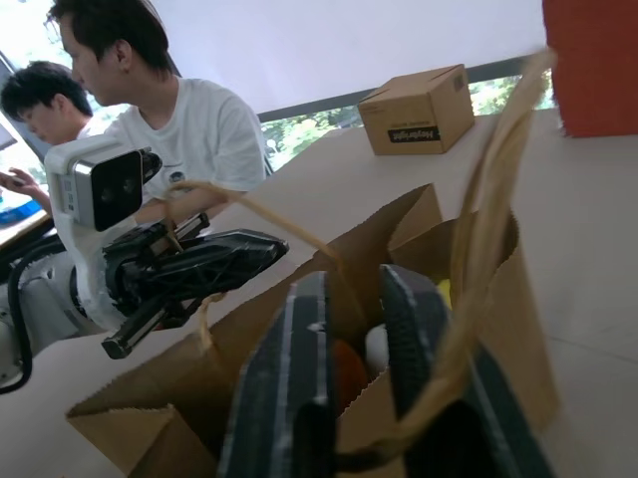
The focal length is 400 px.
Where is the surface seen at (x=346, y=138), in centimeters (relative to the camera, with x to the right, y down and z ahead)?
(6.5, -19.8, 77.7)

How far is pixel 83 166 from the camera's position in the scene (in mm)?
216

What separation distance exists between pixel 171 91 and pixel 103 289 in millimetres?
783

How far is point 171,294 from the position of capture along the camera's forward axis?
237 millimetres

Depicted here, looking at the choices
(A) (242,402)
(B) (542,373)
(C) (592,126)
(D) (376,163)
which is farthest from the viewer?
(D) (376,163)

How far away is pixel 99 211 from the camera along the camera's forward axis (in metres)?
0.225

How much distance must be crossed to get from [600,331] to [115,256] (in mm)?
306

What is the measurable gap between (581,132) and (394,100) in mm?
234

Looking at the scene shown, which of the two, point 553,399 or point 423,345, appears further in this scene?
point 553,399

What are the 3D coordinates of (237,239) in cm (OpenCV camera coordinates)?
(-4.6, 0.0, 23.9)

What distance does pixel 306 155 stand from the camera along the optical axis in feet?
2.641

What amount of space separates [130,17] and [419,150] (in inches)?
26.61

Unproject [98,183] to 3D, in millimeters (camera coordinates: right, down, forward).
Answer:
(-122, -31, 220)

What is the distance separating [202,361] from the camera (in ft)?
0.730

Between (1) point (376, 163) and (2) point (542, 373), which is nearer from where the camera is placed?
(2) point (542, 373)

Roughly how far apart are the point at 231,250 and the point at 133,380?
9.0cm

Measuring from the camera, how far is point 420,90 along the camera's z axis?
530 millimetres

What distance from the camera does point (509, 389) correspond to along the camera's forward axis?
0.063m

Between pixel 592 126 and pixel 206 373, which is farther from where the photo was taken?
pixel 592 126

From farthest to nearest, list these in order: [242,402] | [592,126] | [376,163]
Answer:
[376,163] → [592,126] → [242,402]

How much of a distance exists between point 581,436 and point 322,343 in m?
0.219

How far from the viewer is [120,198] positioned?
0.777ft

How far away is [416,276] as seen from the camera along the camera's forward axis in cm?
9.0
